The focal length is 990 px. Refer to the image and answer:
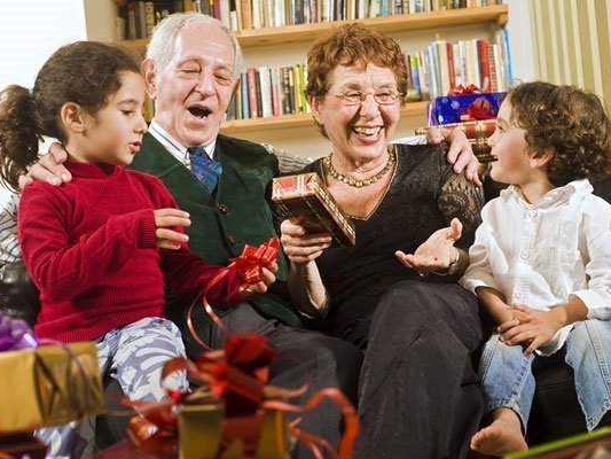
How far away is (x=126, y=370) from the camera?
170 cm

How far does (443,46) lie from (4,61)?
1938 millimetres

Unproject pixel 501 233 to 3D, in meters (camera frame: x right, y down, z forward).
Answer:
(0.43, 0.01, 2.18)

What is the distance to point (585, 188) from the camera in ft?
7.05

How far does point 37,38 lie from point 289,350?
8.24 feet

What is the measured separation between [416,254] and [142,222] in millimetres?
586

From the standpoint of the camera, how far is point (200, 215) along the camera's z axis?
213 centimetres

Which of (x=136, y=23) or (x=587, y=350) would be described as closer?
(x=587, y=350)

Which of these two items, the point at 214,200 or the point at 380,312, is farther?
the point at 214,200

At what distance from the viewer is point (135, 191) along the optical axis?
199 centimetres

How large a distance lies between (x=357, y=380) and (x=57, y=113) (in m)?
0.80

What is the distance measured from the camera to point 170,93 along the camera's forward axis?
228 centimetres

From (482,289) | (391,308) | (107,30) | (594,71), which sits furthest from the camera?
(107,30)

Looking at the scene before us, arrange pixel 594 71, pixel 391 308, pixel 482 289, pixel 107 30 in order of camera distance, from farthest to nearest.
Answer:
pixel 107 30 → pixel 594 71 → pixel 482 289 → pixel 391 308

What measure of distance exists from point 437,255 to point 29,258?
2.59ft

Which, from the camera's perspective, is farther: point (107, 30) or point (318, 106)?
point (107, 30)

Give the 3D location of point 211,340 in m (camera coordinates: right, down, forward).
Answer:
(-0.19, 0.22, 2.01)

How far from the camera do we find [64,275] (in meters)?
1.74

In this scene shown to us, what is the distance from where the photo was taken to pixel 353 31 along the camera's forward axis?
2.26 metres

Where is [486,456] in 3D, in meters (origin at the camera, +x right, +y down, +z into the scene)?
(0.35, 0.43, 1.89)

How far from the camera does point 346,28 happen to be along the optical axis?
227cm

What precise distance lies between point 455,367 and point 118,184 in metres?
0.76

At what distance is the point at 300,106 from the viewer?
466 centimetres
